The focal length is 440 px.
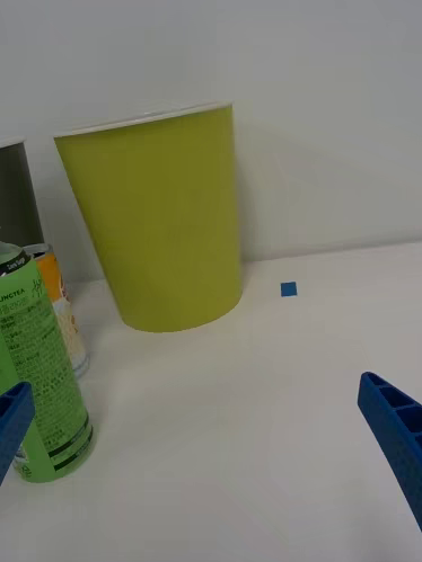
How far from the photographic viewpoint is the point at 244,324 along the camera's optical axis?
0.492 metres

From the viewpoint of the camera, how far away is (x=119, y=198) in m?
0.426

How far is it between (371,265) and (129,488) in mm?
410

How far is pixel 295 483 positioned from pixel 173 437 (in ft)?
0.334

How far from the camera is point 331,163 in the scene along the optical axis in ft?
1.937

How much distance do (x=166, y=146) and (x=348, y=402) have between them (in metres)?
0.270

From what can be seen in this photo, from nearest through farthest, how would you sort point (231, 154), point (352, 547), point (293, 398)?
point (352, 547) < point (293, 398) < point (231, 154)

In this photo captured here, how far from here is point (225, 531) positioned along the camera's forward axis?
27.1cm

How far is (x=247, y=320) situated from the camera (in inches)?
19.64

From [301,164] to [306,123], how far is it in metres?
0.054

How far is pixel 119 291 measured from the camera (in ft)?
1.649

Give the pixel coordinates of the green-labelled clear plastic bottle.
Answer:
(18, 346)

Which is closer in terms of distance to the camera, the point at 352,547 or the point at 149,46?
the point at 352,547

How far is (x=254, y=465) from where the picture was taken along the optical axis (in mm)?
313

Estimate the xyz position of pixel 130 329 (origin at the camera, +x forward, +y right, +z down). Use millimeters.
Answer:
(522, -95, 57)

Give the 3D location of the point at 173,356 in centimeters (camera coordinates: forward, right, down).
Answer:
(45.5, -3.9, 7.7)

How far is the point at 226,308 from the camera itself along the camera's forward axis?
51.8 cm

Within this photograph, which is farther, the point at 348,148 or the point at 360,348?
the point at 348,148
